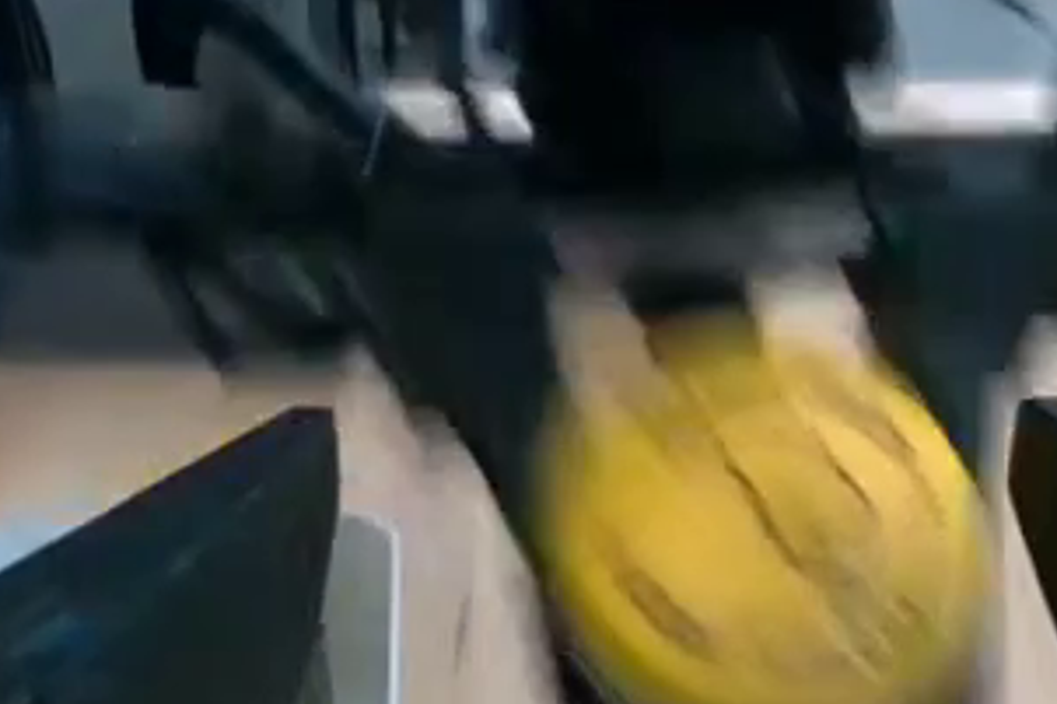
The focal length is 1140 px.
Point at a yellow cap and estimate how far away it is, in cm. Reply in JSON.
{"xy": [761, 513], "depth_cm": 12.9}
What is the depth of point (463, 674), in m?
0.378
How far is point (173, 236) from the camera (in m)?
0.183
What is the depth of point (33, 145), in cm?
61.2
